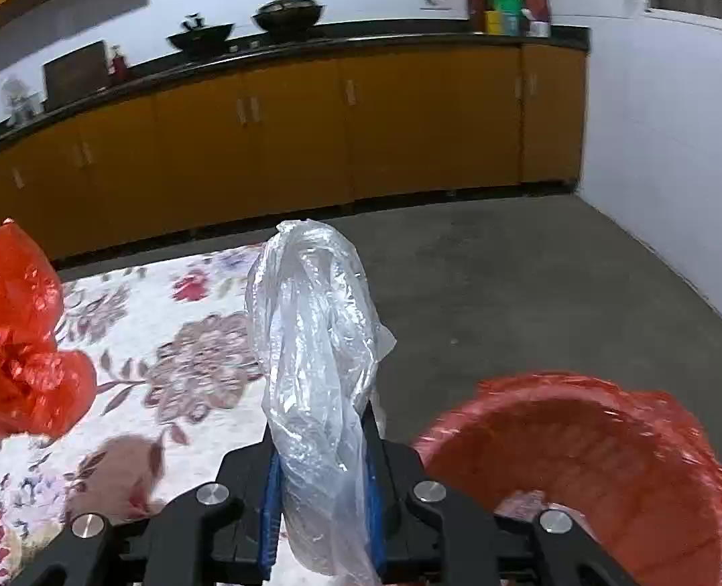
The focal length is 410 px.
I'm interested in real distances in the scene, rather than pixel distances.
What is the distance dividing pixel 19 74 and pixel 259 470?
2.682m

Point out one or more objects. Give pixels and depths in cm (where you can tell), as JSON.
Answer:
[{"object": "clear plastic bag", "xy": [319, 358]}, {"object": "red basket", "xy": [623, 479], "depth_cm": 29.0}]

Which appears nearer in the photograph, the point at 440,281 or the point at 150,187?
the point at 440,281

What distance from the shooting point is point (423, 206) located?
6.046 feet

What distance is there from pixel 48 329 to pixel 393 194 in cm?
168.2

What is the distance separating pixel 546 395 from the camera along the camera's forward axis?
30.9 cm

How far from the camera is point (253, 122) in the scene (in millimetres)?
1498

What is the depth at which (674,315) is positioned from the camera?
1093 millimetres

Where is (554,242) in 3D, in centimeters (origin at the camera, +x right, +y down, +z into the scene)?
(77.4, -20.7, 151.3)

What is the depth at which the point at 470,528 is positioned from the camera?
2.64 inches

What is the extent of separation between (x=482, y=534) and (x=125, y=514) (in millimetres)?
281

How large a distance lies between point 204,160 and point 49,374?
1584 mm

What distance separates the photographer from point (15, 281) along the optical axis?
181 millimetres

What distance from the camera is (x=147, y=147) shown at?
1.459m

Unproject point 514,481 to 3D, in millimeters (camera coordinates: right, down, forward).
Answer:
(148, 174, 341)

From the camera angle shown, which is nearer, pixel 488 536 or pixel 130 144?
pixel 488 536

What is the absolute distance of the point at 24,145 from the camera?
129.6cm

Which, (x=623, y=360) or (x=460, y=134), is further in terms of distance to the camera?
(x=460, y=134)
